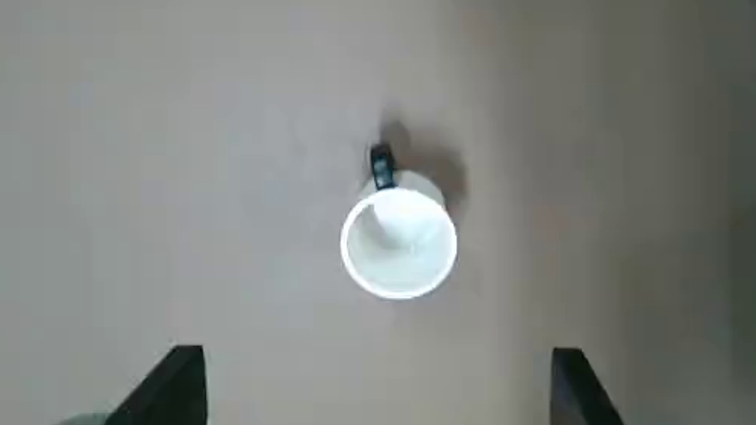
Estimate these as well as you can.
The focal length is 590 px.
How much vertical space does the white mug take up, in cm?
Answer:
Approximately 7.4 centimeters.
